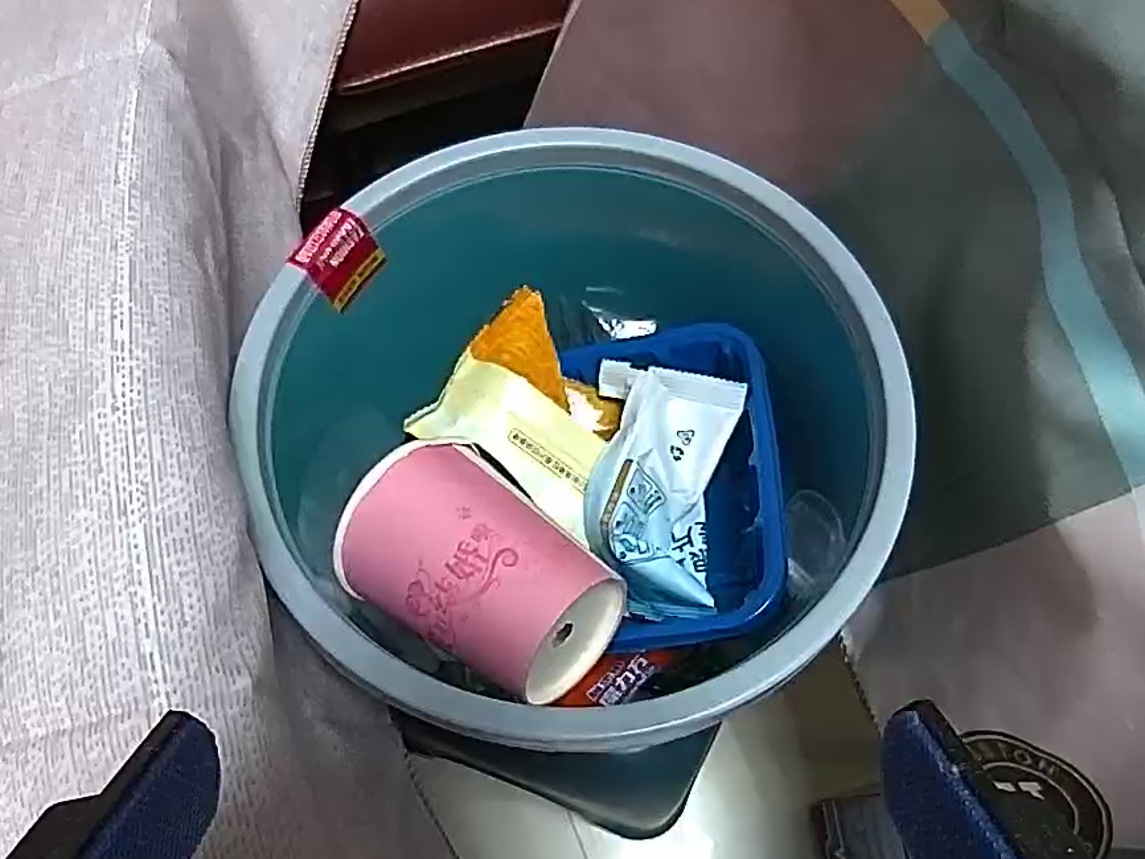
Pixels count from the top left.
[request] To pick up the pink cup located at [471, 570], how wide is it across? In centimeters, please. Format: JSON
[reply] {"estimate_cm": 5.9}
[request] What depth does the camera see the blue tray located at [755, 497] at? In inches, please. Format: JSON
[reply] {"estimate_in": 12.0}
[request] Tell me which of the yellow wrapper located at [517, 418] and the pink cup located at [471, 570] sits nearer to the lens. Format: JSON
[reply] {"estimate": "pink cup"}
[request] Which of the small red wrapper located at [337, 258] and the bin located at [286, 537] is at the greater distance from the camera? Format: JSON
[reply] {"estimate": "small red wrapper"}
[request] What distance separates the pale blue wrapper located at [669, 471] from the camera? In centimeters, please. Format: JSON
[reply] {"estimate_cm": 32.4}
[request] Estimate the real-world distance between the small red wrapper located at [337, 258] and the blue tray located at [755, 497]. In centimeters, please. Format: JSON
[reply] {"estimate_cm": 18.4}
